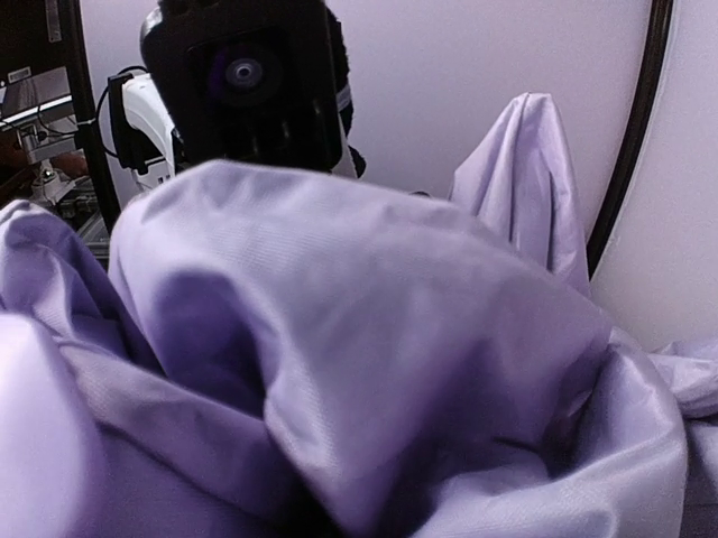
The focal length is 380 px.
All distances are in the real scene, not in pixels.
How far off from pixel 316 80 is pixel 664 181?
0.728 m

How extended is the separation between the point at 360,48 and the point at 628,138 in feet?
1.740

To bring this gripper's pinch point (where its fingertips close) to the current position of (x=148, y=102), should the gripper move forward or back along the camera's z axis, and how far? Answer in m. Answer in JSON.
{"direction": "forward", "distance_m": 0.214}

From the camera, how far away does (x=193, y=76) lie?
7.1 cm

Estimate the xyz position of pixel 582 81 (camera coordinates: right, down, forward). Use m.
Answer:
(0.411, -0.331, 0.533)

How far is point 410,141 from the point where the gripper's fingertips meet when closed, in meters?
0.595

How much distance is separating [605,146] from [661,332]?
14.37 inches

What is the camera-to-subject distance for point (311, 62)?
2.98 inches

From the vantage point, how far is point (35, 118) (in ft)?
1.832

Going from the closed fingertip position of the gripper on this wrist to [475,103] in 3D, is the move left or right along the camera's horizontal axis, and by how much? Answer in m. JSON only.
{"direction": "right", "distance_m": 0.208}

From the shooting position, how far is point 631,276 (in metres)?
0.620

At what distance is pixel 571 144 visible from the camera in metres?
0.605

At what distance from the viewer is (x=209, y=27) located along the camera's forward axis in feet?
0.207

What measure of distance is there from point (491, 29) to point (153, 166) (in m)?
0.533

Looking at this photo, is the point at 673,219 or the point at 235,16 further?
the point at 673,219

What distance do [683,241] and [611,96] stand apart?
290 mm

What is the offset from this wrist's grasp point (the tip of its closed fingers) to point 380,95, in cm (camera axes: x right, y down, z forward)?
(5.1, -32.9, 47.5)

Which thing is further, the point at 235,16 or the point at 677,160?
the point at 677,160

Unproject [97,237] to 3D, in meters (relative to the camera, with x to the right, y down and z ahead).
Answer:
(-0.671, -0.087, 0.873)

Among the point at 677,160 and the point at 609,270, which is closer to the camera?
the point at 677,160

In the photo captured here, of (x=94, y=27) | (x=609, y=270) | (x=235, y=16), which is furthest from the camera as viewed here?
(x=609, y=270)

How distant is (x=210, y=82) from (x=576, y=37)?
682mm

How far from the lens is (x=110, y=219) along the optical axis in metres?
0.663

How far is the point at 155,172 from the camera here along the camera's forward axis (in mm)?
416

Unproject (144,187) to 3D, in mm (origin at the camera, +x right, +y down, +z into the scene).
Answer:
(-253, -101, 422)

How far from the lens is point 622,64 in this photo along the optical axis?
0.503m

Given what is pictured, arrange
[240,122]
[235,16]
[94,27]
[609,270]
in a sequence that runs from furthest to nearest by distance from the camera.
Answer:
[609,270], [94,27], [240,122], [235,16]
